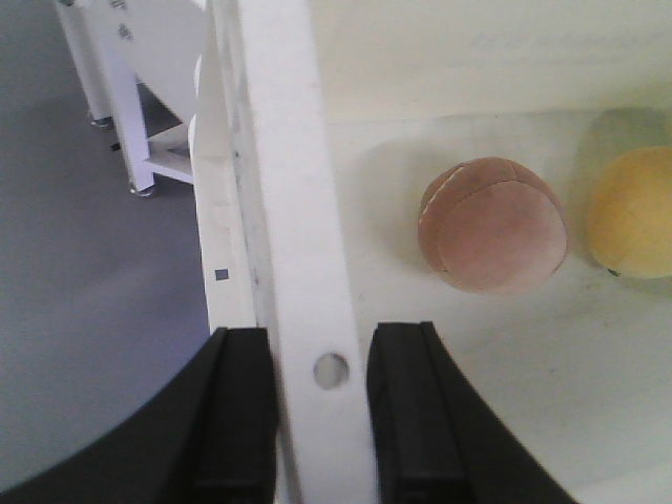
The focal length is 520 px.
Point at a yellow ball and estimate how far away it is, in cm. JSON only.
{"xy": [628, 223], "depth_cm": 32.9}
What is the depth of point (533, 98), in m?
0.356
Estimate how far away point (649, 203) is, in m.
0.321
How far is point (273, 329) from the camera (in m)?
0.093
